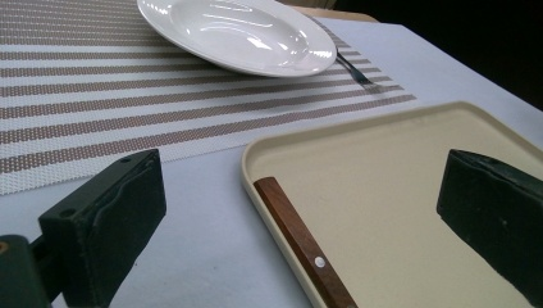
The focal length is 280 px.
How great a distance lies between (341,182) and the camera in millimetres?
214

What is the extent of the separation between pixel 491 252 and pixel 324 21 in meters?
0.50

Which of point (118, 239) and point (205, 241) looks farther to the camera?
point (205, 241)

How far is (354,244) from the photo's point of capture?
179 millimetres

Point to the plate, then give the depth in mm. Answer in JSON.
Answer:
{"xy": [237, 35], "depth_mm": 339}

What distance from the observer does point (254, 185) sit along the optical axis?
0.18 m

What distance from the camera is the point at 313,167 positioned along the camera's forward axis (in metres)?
0.22

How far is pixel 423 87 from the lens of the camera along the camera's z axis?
1.352 feet

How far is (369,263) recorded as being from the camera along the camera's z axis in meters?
0.17

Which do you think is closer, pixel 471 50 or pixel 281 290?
pixel 281 290

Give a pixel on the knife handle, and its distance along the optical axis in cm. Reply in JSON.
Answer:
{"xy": [305, 244], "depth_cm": 15.5}

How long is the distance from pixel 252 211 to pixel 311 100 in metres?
0.16

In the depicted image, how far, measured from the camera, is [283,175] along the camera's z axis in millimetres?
203

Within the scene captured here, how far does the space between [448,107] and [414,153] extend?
0.14 metres

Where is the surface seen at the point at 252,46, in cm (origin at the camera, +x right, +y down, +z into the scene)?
(-2.2, -12.8, 33.2)

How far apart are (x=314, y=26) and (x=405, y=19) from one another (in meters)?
1.13

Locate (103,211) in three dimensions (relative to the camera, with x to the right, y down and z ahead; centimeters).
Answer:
(-3.7, 1.3, 6.1)

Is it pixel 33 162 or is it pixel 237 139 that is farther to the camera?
pixel 237 139

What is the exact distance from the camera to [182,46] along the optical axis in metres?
0.23
